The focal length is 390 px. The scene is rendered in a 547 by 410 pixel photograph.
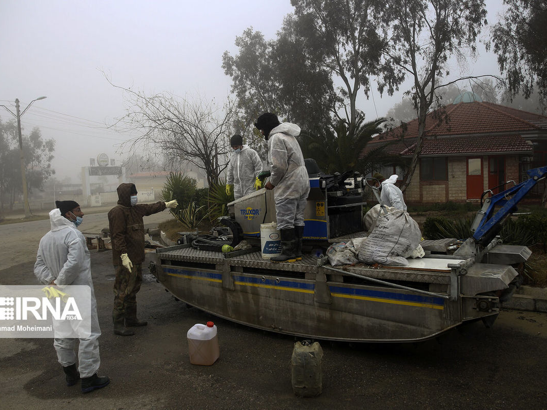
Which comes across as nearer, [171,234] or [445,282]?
[445,282]

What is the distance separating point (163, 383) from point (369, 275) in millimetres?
2186

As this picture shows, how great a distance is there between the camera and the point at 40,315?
19.5 feet

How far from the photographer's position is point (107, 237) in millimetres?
11968

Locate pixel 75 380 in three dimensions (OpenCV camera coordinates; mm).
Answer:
(-1884, 1667, 3750)

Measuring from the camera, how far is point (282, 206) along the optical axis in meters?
4.40

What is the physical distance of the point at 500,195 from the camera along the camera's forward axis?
3912mm

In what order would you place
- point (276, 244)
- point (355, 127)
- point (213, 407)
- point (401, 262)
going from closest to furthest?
point (213, 407) → point (401, 262) → point (276, 244) → point (355, 127)

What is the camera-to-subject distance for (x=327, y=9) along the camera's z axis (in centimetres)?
2137

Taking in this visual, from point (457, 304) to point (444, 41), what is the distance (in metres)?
16.0

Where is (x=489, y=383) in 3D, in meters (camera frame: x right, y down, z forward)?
(1.86, 1.54, 3.40)

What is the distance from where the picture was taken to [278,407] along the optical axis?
3184mm

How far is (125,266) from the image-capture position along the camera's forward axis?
16.2 feet

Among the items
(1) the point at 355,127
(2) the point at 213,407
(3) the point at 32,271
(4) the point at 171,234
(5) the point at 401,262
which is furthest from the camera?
(1) the point at 355,127

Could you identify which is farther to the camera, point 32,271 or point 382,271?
point 32,271

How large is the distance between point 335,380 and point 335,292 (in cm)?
81

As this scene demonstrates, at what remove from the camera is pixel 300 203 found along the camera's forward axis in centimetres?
450

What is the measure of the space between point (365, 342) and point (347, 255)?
852mm

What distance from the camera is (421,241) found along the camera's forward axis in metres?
4.91

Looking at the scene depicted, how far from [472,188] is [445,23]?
298 inches

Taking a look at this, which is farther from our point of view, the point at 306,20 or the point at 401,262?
the point at 306,20

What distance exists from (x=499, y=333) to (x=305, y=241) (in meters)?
2.42

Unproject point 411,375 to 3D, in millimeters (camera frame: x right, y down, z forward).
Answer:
(1255, 1557, 3596)
